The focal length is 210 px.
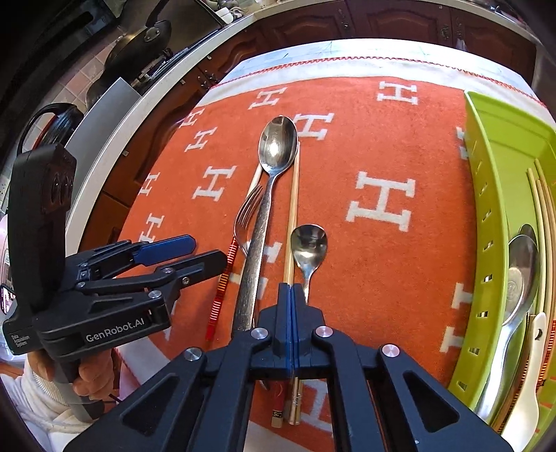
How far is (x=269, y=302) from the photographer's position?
0.487ft

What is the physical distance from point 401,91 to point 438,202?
15.2cm

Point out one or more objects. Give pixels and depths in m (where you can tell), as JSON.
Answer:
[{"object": "chopstick", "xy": [291, 216], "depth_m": 0.164}, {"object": "tray", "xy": [487, 173]}, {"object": "small spoon", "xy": [309, 243], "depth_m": 0.147}]

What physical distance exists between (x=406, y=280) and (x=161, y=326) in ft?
0.469

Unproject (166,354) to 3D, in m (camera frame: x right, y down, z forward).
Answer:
(-0.121, 0.117, 0.166)

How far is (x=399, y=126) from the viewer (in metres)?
0.159

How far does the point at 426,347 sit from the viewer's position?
98mm

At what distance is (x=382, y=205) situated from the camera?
5.58 inches

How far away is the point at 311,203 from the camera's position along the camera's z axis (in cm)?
16.5

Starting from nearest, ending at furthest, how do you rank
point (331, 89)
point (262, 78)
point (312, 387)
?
point (312, 387)
point (331, 89)
point (262, 78)

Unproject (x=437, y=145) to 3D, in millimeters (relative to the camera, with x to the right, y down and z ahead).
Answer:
(131, -81, 138)

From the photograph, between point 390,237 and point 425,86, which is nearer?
point 390,237

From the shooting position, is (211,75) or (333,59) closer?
(333,59)

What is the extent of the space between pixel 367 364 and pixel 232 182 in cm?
19.8

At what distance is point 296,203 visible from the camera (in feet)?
0.551

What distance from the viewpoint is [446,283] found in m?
0.106

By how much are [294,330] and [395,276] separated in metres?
0.078

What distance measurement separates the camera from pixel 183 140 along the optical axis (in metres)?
0.304
